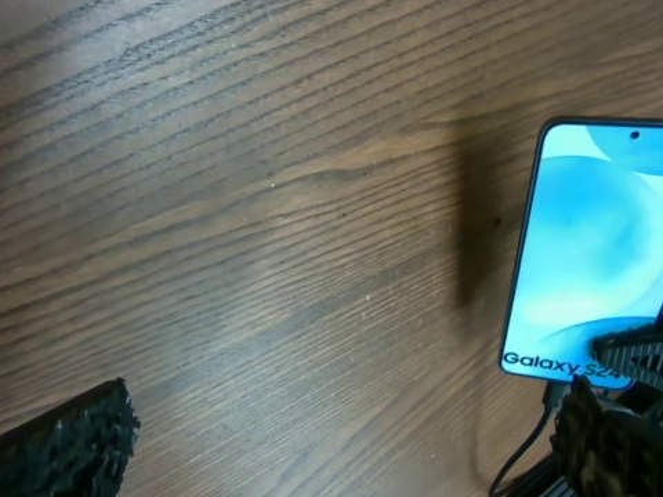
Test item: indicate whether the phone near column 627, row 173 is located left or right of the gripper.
Right for the phone near column 627, row 173.

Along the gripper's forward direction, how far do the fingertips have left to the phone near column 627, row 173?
The phone near column 627, row 173: 12.1 centimeters.

